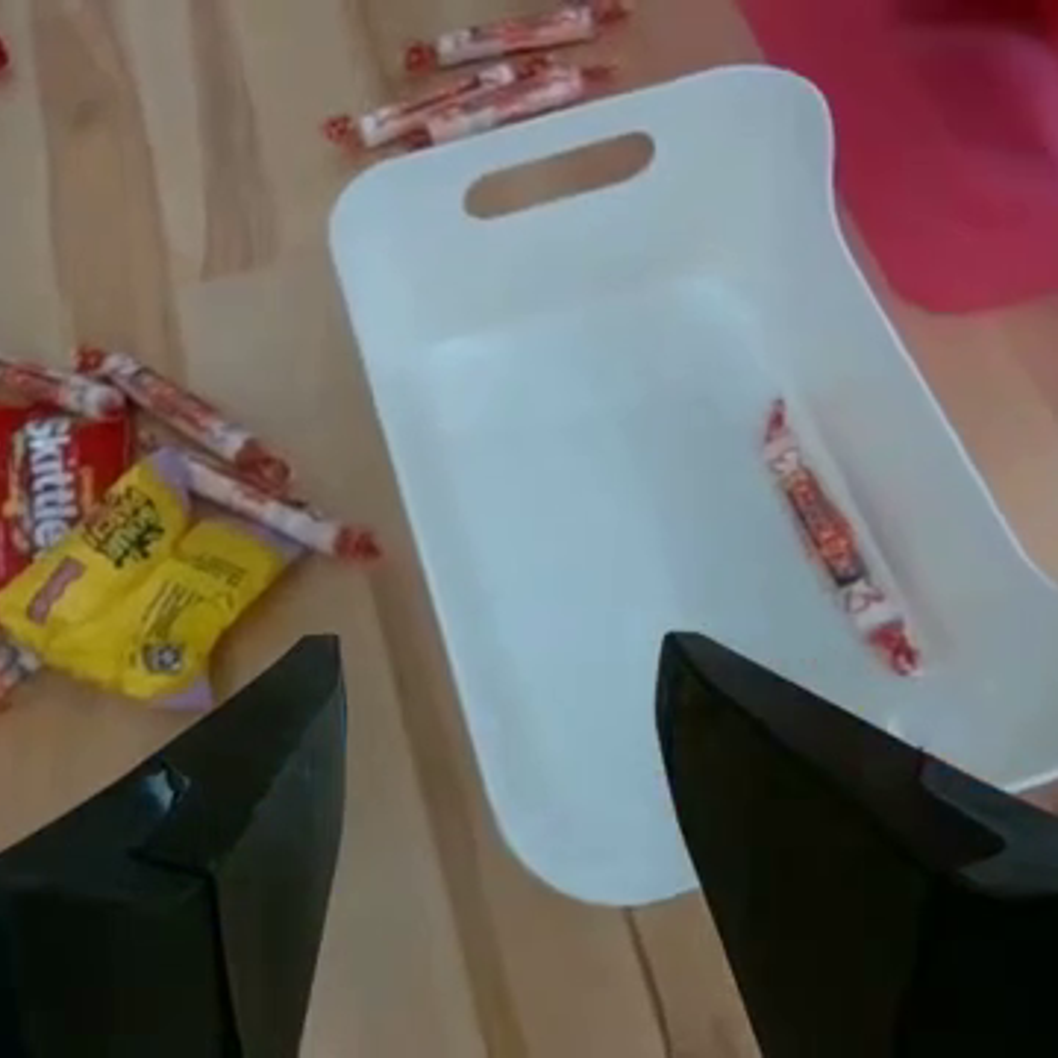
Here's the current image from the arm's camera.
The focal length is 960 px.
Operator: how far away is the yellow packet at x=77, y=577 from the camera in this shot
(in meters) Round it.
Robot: 0.28 m
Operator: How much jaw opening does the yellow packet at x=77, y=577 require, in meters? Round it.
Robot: 0.02 m
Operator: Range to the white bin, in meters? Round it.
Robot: 0.32 m
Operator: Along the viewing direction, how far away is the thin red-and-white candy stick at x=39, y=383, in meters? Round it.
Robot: 0.32 m
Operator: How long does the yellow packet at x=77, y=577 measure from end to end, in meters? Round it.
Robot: 0.07 m
